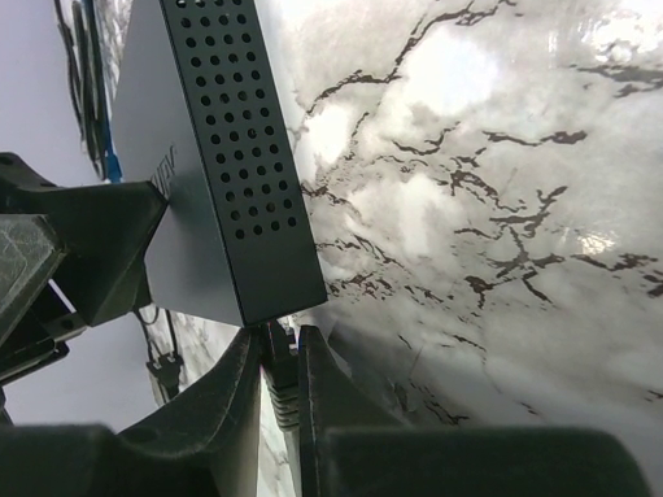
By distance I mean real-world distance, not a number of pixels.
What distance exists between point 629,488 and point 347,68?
3.62 inches

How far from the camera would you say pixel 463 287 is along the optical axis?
91 mm

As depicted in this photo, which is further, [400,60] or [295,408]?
[295,408]

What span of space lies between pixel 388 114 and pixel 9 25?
2.107 feet

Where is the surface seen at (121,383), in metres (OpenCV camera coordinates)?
(-0.319, 0.205, 0.746)

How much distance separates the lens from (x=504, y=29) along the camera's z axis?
0.235 feet

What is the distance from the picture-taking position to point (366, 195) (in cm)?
11.1

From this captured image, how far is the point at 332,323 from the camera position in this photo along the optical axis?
14.1 centimetres

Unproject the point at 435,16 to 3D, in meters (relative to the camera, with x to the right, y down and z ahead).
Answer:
(0.016, -0.036, 0.082)

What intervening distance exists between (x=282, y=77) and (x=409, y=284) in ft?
0.212

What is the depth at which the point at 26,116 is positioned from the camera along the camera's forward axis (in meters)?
0.593

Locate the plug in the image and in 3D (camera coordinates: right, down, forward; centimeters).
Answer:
(283, 397), at (-1.3, 4.0, 13.4)

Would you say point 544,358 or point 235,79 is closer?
point 544,358

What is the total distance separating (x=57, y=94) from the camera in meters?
0.602

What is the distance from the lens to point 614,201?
63mm

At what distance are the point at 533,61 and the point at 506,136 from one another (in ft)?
0.035

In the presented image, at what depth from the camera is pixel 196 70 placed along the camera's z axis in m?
0.128

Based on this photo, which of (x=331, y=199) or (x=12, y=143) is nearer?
(x=331, y=199)
